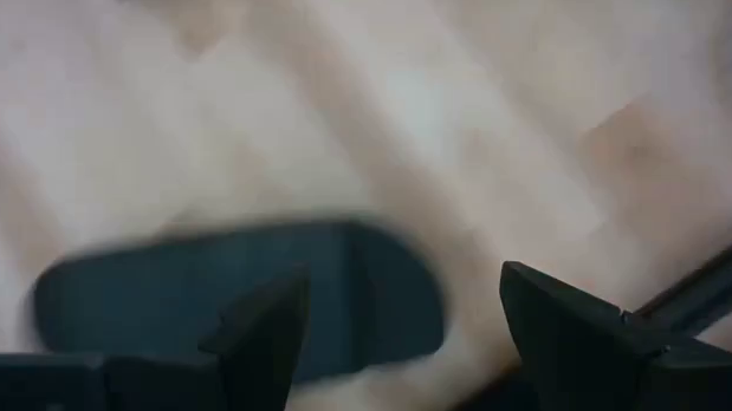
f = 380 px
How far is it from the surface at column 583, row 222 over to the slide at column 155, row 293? 0.266 metres
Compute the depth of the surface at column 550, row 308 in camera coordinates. 0.081 metres
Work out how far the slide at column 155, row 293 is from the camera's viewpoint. 0.235 metres
